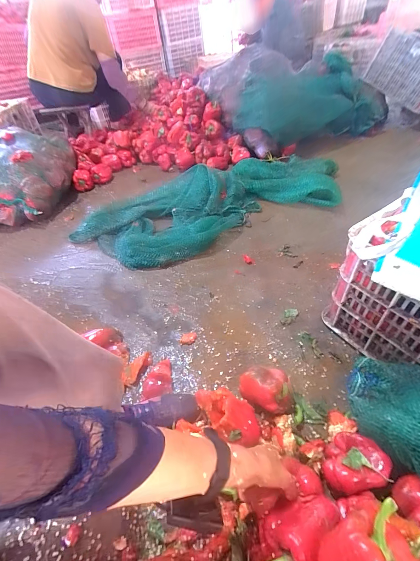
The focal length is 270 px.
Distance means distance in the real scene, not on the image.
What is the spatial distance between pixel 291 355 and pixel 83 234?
0.879m

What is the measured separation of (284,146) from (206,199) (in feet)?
2.031

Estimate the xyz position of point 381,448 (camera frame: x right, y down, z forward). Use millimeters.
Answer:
(279, 272, 439)

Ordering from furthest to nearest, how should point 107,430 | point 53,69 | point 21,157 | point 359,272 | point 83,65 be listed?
point 53,69
point 83,65
point 21,157
point 359,272
point 107,430

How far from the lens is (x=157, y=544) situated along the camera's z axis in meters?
0.445

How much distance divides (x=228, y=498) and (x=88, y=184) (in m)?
1.336

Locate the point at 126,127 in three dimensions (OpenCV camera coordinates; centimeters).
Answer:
(-54.4, -99.4, 176.5)

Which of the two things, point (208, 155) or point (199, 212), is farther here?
point (208, 155)

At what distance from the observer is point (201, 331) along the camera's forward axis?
728 mm

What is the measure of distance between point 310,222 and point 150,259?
591mm

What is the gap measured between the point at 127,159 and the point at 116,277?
2.861 ft

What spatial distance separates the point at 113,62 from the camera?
1358mm

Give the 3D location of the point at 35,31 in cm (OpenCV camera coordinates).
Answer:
(-89.6, -127.5, 138.8)

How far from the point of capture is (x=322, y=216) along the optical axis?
1005 millimetres

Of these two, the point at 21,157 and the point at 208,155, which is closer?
the point at 21,157

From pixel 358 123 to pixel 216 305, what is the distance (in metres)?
1.467

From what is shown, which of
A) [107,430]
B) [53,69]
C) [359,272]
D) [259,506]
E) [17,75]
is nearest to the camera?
[107,430]

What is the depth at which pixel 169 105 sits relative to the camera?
1456 millimetres

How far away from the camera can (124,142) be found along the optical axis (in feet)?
4.825

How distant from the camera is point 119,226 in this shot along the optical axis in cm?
103.4

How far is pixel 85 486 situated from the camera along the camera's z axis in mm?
211

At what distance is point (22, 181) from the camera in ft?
3.867

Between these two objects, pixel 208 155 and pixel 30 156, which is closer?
pixel 30 156
